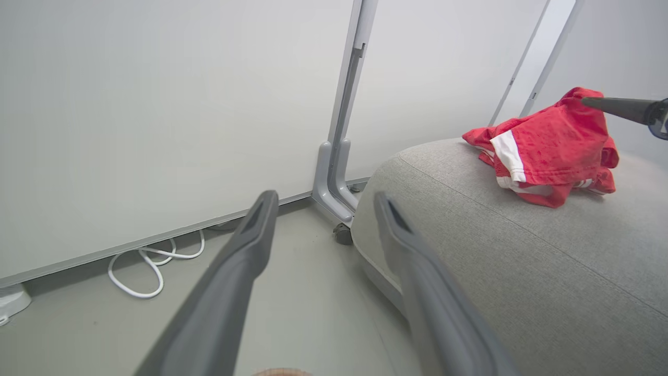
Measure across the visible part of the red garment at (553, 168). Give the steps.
Real size ≈ 12.4 cm
Edge pixels: (532, 115), (566, 198)
Size in the image = sqrt((566 - 532)^2 + (198 - 115)^2) = 90 px
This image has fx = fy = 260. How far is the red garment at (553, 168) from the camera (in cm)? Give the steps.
Depth = focal length * real size / size in the image = 260 * 12.4 / 90 = 35.8 cm
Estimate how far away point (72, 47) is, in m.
0.33
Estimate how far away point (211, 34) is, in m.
0.43
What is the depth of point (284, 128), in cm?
61.8
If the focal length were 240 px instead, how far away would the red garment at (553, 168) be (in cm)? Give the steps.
Depth = focal length * real size / size in the image = 240 * 12.4 / 90 = 33.1 cm
